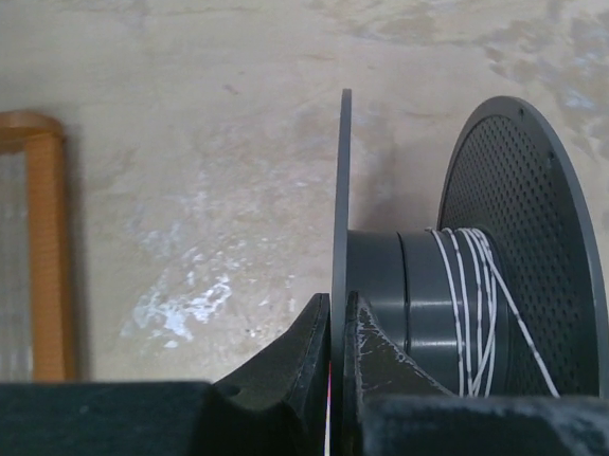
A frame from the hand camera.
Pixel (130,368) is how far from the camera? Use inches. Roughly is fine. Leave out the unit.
13
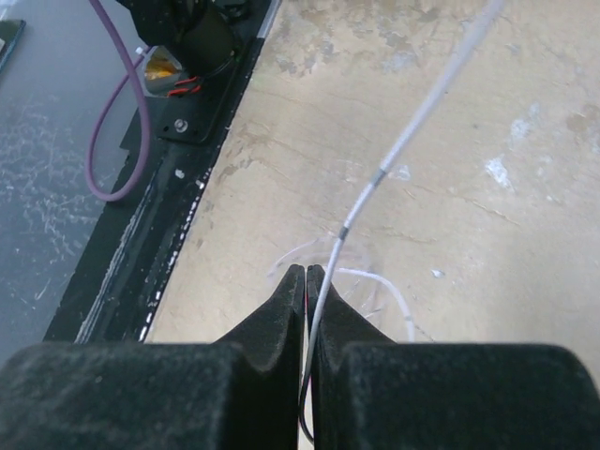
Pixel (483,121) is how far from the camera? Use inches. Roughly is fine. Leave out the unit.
12
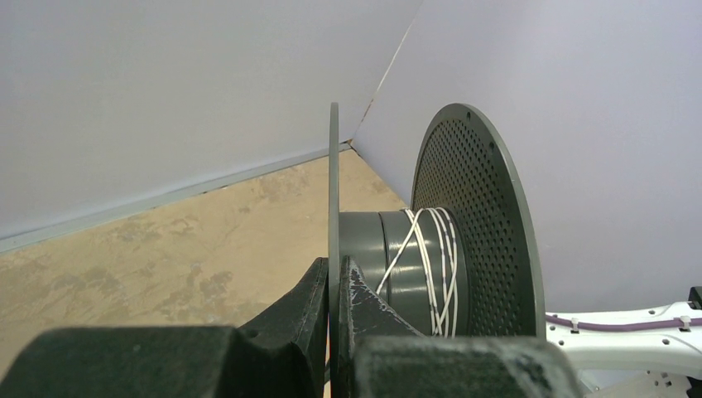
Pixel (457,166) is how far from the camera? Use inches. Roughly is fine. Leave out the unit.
7
